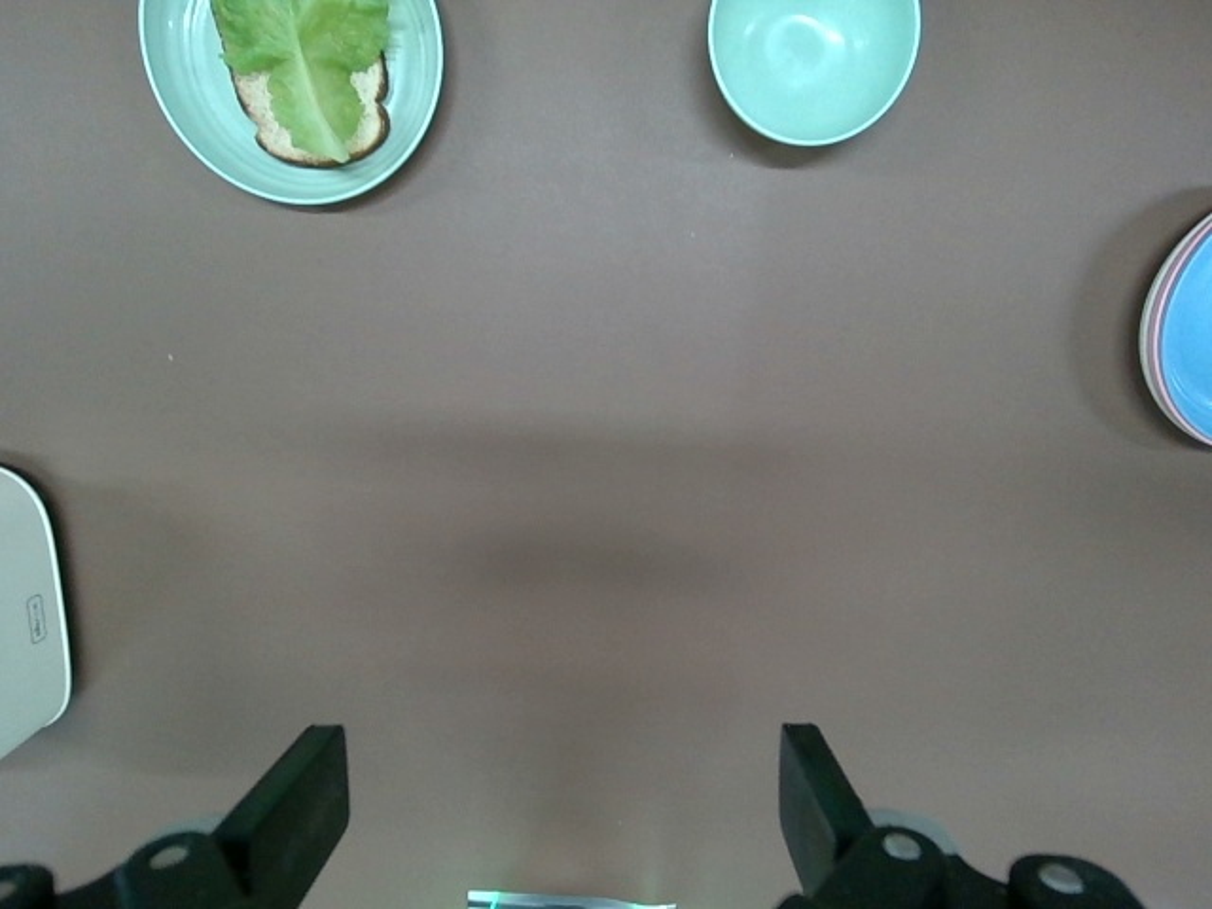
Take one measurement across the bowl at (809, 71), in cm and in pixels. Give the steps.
Physical span ≈ 12.3 cm
Edge pixels: (714, 72), (909, 72)
Span in pixels = 909 − 714 = 195 px
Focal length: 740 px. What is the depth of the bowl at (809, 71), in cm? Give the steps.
Distance = focal length × physical span ÷ span in pixels = 740 × 12.3 ÷ 195 = 46.7 cm
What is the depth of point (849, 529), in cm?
59.1
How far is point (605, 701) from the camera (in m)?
0.626
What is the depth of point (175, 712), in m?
0.626
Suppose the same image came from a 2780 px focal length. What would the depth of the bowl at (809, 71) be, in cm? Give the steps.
Distance = focal length × physical span ÷ span in pixels = 2780 × 12.3 ÷ 195 = 175.4 cm
